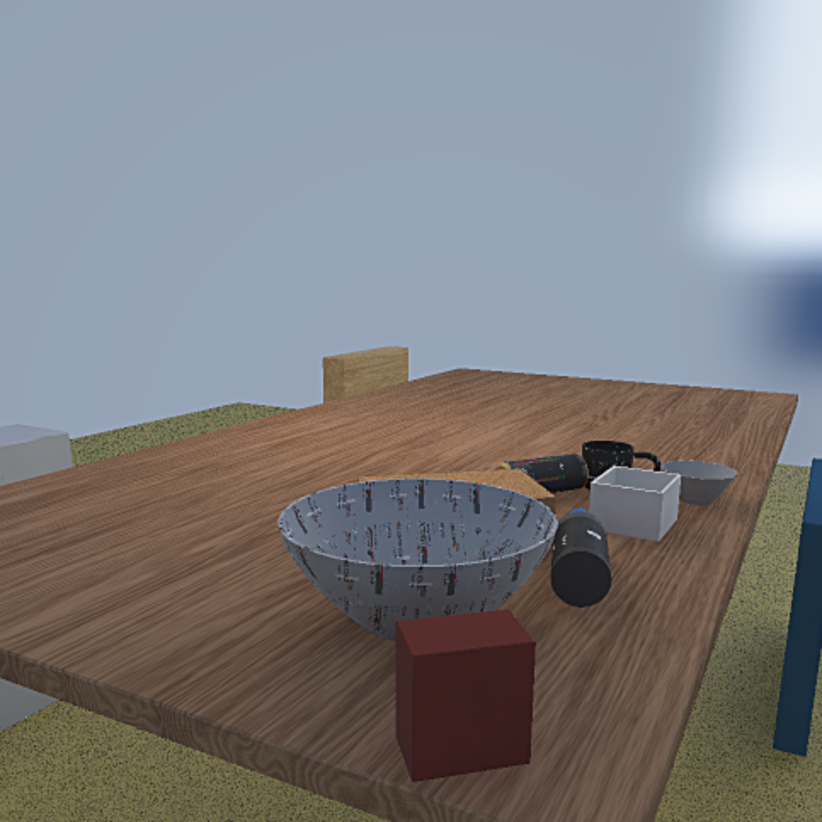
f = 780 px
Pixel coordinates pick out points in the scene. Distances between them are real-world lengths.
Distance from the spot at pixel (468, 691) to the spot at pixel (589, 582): 28.7cm
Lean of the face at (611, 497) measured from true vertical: 0 degrees
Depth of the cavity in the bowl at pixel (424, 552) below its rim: 9.9cm
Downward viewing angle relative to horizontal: 11 degrees
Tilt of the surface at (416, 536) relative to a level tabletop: 51 degrees
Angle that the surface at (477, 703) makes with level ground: 90 degrees
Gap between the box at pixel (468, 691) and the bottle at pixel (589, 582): 21.1cm
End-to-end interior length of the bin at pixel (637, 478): 9.1cm
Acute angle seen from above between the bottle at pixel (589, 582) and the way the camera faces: 12 degrees
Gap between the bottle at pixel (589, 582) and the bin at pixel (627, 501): 5.4cm
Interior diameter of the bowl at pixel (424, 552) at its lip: 24.2cm
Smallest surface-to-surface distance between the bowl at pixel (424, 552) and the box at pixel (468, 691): 5.8cm
